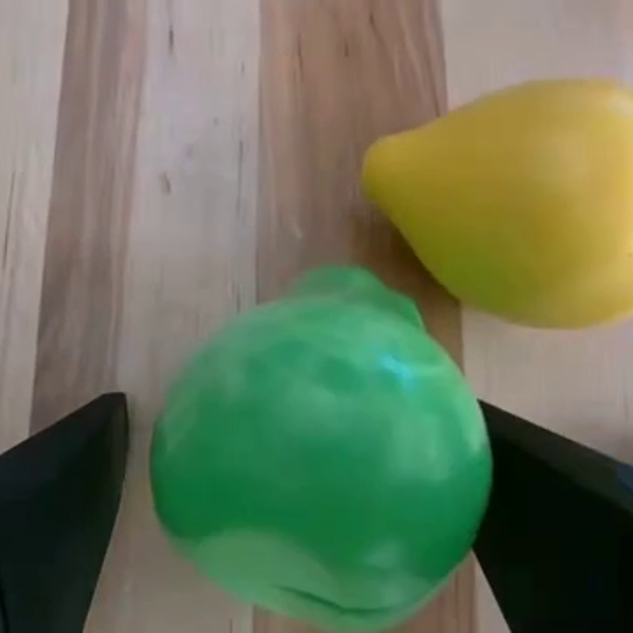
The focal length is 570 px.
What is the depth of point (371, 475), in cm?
7.1
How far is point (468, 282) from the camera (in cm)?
10.5
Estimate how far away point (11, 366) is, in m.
0.11
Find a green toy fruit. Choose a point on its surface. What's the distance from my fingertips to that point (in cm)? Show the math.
Where the fingertips would meet: at (288, 418), depth ≈ 10.9 cm
Green toy fruit: at (322, 466), depth ≈ 7.2 cm
Ahead = object depth - fingertip depth = 7.2 - 10.9 = -3.7 cm
Right of the fingertips ≈ 0.1 cm
Down from the fingertips ≈ 0.0 cm
Straight-line distance = sqrt(ahead^2 + right^2 + down^2) = sqrt((-3.7)^2 + 0.1^2 + 0.0^2) = 3.7 cm
